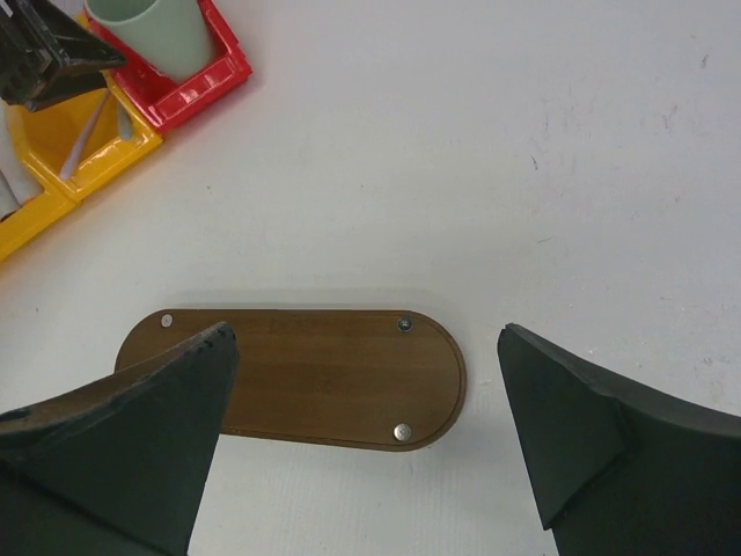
Q: Which side of the fingers is the cup at 166,31 on, and how far over? Answer in a sentence.
A: To line the gripper up with the cup at 166,31, it needs to move 0.196 m to the left.
Q: The cup at 166,31: still ahead of the fingertips after they advance 0.2 m in the direction they face? (Y/N)
A: Y
